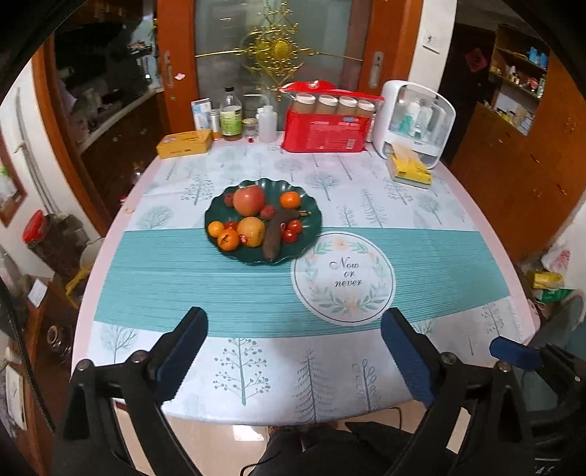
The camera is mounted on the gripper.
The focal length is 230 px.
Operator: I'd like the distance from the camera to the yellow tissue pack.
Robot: 587 mm
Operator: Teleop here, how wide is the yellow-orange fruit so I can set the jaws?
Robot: 51 mm
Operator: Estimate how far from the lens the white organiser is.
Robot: 628 mm
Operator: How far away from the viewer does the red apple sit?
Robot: 439 mm
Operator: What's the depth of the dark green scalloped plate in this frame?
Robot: 461 mm
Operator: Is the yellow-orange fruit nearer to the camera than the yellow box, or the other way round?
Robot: the yellow-orange fruit
